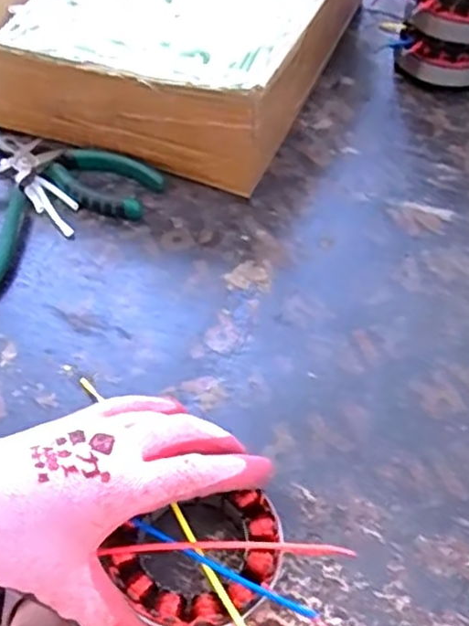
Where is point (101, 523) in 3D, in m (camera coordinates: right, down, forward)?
(-0.058, 0.093, 0.293)

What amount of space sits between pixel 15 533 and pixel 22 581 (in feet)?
0.083

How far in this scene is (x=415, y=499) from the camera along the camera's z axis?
37.7cm

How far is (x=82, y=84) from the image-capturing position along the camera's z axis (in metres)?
0.489

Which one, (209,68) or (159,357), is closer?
(159,357)

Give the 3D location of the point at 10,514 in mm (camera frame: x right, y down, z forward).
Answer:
(-93, 84, 275)

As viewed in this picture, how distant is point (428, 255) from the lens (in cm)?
49.3

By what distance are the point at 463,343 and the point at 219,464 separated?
7.83 inches

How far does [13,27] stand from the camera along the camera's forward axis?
0.535 m

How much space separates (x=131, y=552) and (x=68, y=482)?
59 mm

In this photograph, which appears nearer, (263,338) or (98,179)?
(263,338)

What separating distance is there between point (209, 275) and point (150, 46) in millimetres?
179

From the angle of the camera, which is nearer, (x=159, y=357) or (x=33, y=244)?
(x=159, y=357)

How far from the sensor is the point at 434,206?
1.724ft

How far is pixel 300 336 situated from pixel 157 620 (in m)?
0.204

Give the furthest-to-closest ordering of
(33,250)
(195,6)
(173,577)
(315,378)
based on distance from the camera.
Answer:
(195,6)
(33,250)
(315,378)
(173,577)

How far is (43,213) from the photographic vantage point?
20.03 inches

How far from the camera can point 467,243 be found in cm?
49.9

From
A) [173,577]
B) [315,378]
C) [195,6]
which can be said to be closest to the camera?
[173,577]

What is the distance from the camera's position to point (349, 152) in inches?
21.99

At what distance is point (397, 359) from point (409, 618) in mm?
158

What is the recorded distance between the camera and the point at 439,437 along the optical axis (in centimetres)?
40.0

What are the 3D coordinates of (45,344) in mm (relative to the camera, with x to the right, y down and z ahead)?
(-122, 21, 435)
